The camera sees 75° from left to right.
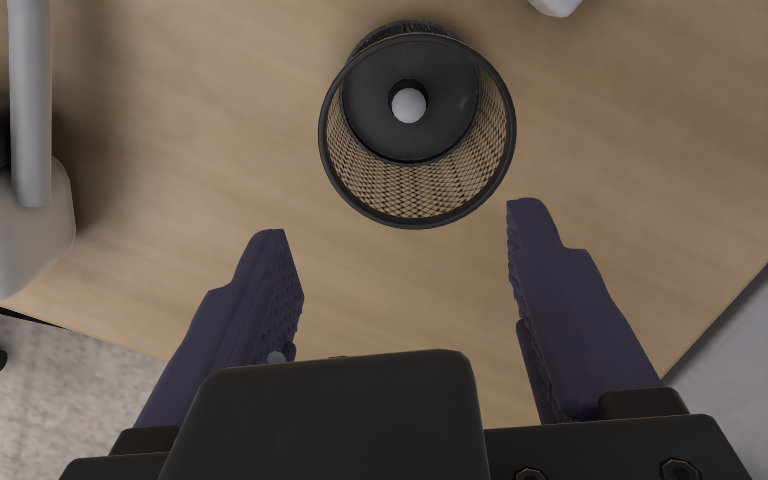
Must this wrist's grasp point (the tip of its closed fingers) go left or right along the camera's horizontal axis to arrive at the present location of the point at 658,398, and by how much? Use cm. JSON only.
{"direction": "right", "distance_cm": 3.9}

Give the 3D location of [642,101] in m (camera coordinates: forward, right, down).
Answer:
(0.294, 0.151, -0.081)

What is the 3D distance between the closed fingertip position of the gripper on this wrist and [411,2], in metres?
0.17

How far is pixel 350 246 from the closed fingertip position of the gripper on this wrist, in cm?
18.4

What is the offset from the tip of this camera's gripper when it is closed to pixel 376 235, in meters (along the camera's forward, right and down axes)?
(0.178, -0.010, -0.007)

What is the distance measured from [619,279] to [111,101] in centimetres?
34.7

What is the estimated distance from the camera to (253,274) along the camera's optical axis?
0.13m

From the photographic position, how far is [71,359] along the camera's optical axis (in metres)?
1.32

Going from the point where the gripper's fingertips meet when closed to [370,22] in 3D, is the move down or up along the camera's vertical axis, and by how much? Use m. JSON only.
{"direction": "up", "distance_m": 0.124}

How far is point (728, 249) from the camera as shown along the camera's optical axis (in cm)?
33.6

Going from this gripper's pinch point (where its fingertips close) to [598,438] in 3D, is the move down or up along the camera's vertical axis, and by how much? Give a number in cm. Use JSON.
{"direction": "down", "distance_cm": 2.3}

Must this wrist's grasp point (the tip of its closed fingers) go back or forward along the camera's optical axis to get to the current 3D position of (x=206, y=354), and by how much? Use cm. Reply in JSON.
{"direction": "back", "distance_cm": 5.0}

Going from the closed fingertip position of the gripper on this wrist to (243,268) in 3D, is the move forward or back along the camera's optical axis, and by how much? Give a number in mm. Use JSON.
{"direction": "back", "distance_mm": 21}

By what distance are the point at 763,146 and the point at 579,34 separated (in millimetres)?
137

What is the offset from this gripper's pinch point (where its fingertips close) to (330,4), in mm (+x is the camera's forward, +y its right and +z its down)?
(115, -34, -132)

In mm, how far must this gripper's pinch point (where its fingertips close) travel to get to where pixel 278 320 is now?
43

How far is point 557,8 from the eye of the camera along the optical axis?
0.784ft

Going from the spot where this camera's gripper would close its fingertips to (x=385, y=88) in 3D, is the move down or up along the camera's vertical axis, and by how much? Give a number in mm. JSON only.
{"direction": "up", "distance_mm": 91}

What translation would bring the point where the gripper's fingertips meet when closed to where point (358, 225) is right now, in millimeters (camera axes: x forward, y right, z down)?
(175, -22, -13)
